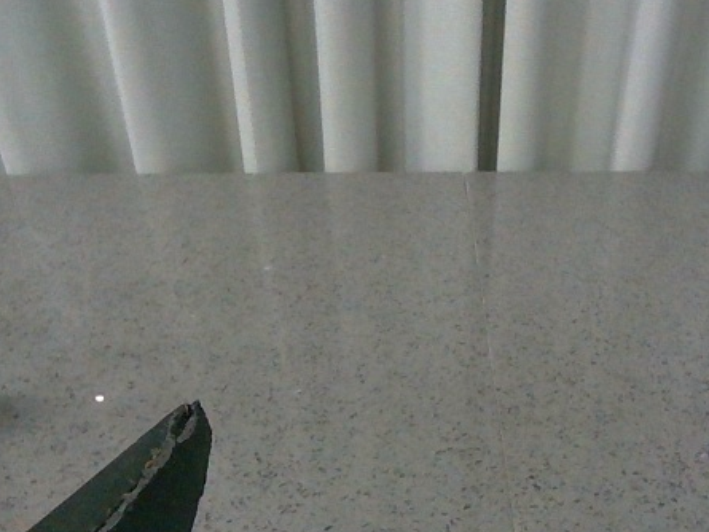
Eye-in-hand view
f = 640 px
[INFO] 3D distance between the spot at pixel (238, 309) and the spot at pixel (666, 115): 47.3 cm
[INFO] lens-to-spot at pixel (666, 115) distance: 62.4 cm
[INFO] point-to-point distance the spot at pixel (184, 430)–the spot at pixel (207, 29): 63.2 cm
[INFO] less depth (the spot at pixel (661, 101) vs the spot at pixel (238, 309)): the spot at pixel (238, 309)
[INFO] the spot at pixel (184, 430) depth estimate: 9.1 cm
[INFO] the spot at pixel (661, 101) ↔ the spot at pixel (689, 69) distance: 4.2 cm
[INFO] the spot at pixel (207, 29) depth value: 65.2 cm
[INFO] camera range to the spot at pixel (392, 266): 48.3 cm
